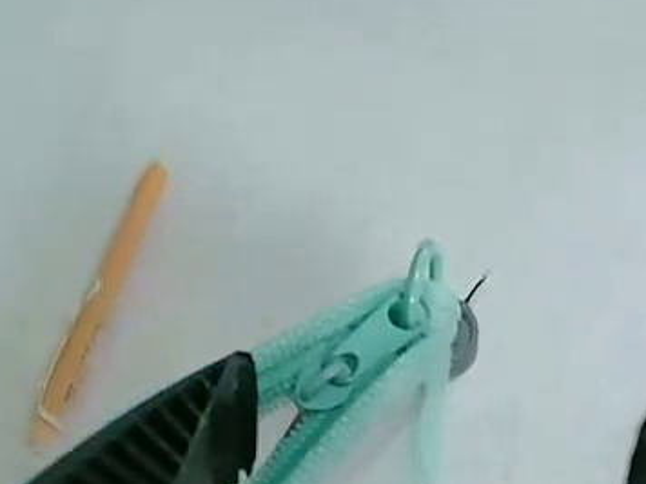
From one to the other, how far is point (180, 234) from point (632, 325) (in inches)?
7.82

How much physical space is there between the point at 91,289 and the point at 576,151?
0.226 metres

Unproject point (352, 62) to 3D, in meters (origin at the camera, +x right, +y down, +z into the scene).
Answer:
(0.014, -0.086, 0.394)

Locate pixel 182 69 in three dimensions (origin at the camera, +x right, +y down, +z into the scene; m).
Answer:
(-0.069, -0.085, 0.401)

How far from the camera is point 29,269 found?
37.3 cm

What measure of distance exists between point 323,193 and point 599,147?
0.407ft

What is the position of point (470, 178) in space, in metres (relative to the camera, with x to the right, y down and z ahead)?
(0.066, -0.028, 0.370)

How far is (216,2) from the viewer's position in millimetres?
411

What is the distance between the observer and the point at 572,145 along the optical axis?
371mm

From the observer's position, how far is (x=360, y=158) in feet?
1.239

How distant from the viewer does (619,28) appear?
0.389 meters

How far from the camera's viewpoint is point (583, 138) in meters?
0.372

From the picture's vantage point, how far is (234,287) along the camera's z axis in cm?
36.3

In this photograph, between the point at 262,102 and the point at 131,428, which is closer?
the point at 131,428

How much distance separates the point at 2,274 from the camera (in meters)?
0.374

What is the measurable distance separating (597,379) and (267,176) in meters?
0.167

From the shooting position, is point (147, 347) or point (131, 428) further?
point (147, 347)

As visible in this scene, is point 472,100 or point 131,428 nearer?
point 131,428

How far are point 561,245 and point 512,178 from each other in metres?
0.037

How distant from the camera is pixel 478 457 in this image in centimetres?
33.1

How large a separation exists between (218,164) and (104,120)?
63 millimetres
